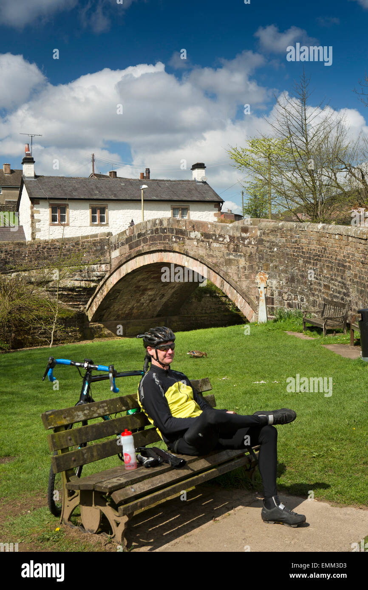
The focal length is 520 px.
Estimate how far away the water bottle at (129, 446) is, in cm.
368.6
